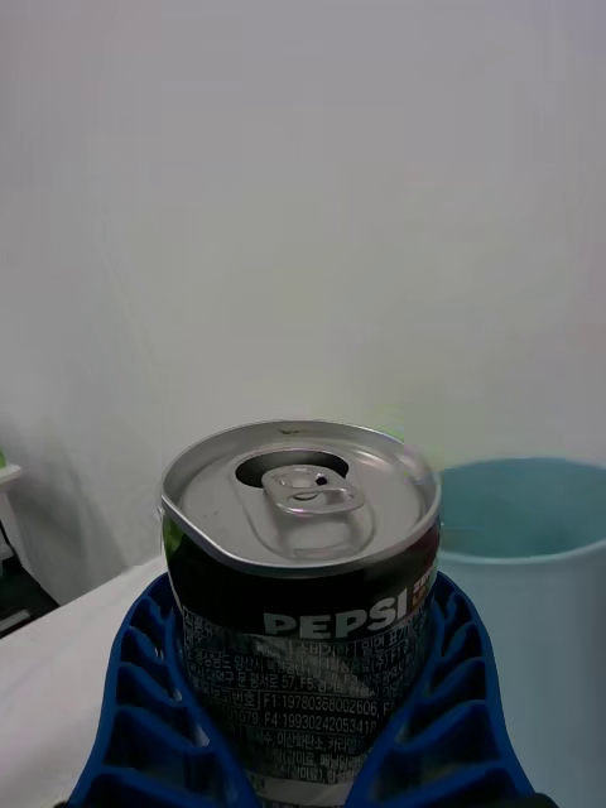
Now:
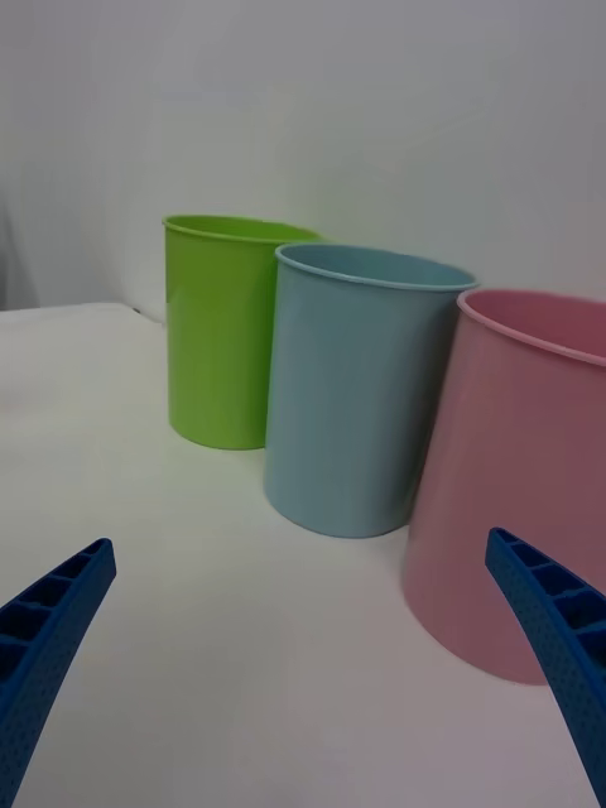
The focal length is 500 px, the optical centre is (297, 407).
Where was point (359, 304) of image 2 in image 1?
[529, 587]
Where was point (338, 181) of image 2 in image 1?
[405, 393]
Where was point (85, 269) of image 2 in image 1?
[157, 510]
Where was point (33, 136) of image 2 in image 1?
[84, 402]
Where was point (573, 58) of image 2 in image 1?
out of view
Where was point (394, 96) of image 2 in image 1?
[439, 308]
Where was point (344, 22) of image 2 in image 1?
[361, 257]
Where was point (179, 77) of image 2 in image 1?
[210, 332]
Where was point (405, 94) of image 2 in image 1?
[451, 304]
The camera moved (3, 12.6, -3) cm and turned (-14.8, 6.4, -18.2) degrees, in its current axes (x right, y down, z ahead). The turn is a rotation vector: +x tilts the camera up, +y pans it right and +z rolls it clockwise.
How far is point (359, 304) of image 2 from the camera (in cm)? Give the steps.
Match in image 1: (529, 587)
Lens distortion: small
Corrected for the turn = (529, 587) rotated by (14.8, -6.4, 18.2) degrees = (411, 496)
Parallax in y = 496 - 304 = 192 px
Pixels from centre = 496 - 407 = 89 px
Depth = (focal length · move down - pixels from centre · move ahead) / parallax = (500 · 12.6 - 89 · (-3)) / 192 = (6300 - (-267)) / 192 = 6567 / 192 = 34.2 cm
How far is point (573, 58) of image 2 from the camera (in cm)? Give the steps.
Match in image 1: out of view, so can't triangulate
Depth ≈ 35.3 cm
